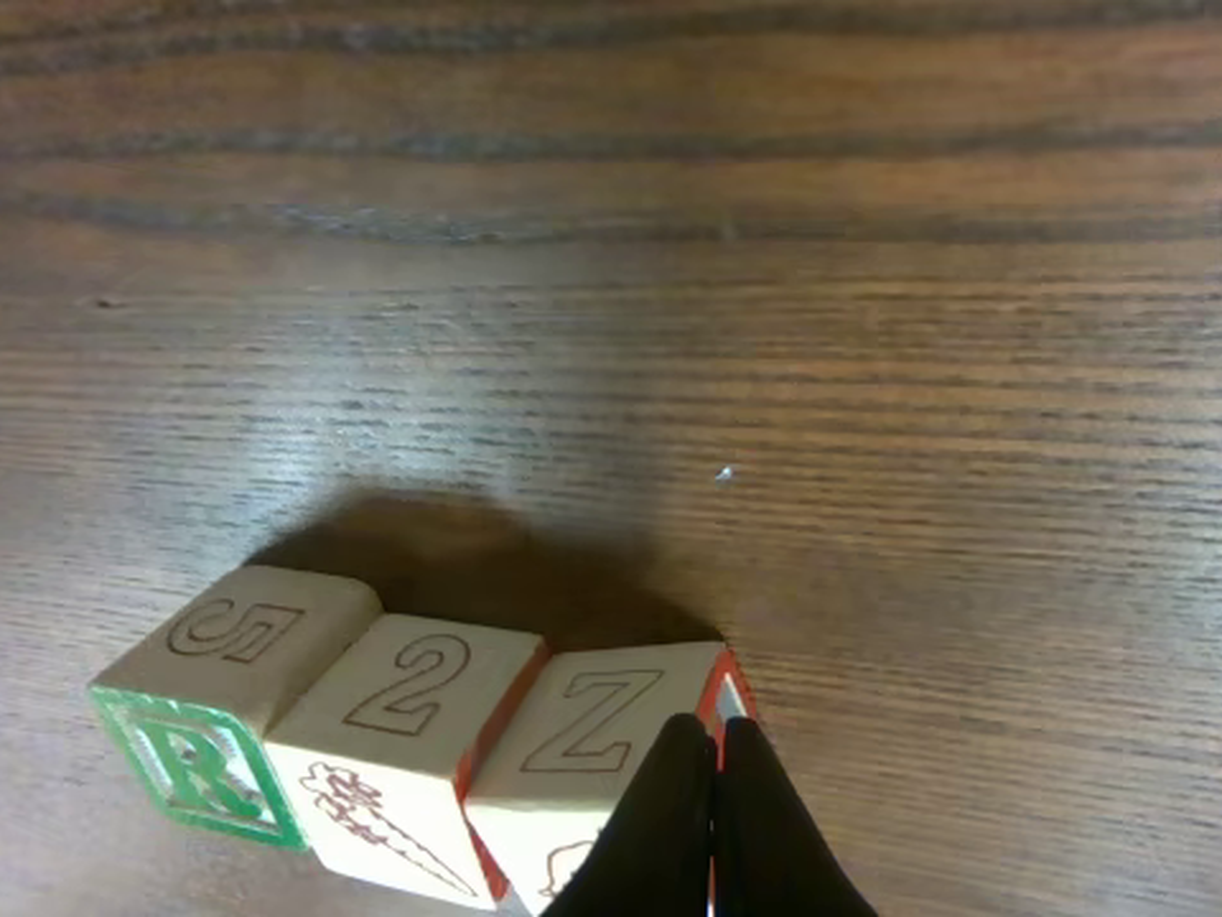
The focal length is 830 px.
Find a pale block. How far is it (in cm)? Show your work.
Position in the image: (192, 696)
Opposite edges: (179, 818), (262, 568)
Size in pixels = sqrt((262 - 179)^2 + (818 - 568)^2) = 263 px
True size ≈ 4.1 cm
Depth = focal length * true size / size in pixels = 830 * 4.1 / 263 = 12.9 cm
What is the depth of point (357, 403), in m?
0.120
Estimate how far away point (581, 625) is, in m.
0.128
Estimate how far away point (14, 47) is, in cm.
10.7
